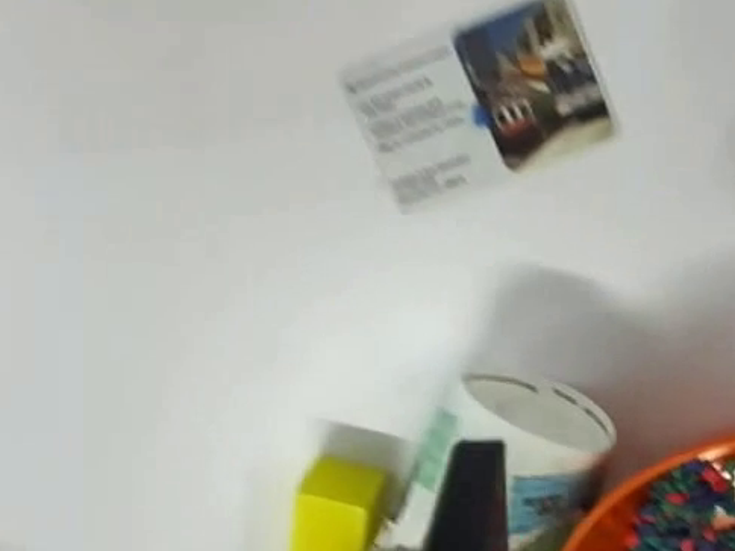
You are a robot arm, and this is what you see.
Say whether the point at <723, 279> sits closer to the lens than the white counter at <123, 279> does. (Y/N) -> Y.
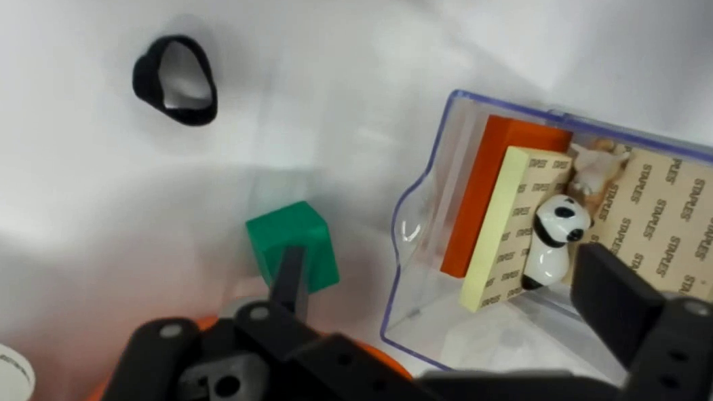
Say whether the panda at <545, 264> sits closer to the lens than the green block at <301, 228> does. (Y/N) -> N.
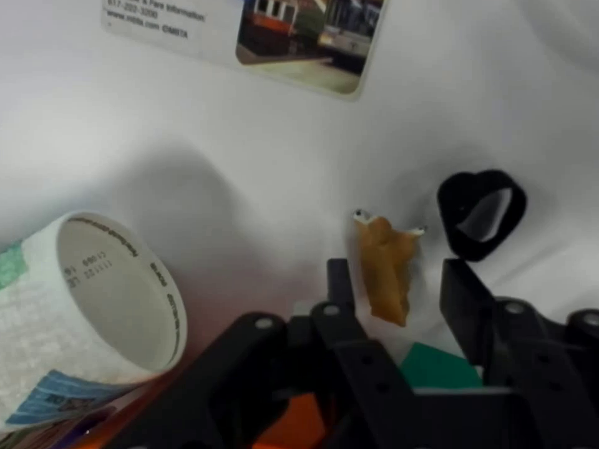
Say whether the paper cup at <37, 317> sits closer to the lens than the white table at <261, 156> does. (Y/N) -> Y.
